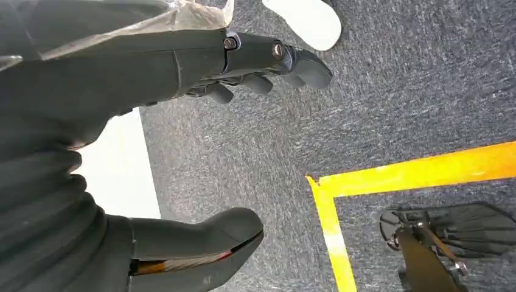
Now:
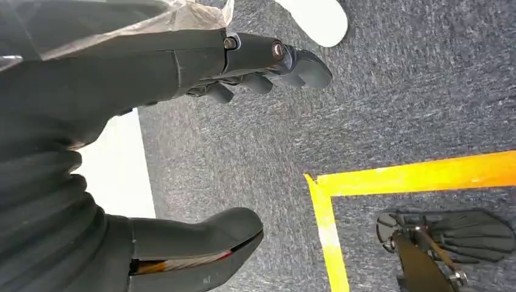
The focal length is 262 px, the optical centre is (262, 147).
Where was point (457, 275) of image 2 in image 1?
[456, 266]
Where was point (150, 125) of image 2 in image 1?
[154, 135]
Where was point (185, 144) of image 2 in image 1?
[189, 153]
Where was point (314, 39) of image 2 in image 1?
[309, 43]
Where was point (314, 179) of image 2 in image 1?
[317, 180]
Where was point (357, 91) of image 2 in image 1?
[354, 92]
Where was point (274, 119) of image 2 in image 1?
[274, 123]
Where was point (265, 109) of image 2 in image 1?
[265, 114]
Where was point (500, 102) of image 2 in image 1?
[494, 95]
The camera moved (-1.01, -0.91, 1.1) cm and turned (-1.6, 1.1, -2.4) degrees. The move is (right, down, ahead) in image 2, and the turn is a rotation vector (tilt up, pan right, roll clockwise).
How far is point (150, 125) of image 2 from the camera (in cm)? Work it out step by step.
Match in image 1: (154, 135)
Lens distortion: small
With the camera's turn undone = (154, 135) rotated by (1.6, -1.1, 2.4) degrees = (149, 123)
Shift in y = 123 - 125 = -2 px, too small to triangulate
Estimated depth: about 139.3 cm
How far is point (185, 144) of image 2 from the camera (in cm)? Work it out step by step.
Match in image 1: (189, 153)
Lens distortion: small
With the camera's turn undone = (189, 153) rotated by (1.6, -1.1, 2.4) degrees = (184, 143)
Shift in x = 184 - 185 = -1 px, too small to triangulate
Estimated depth: about 117.2 cm
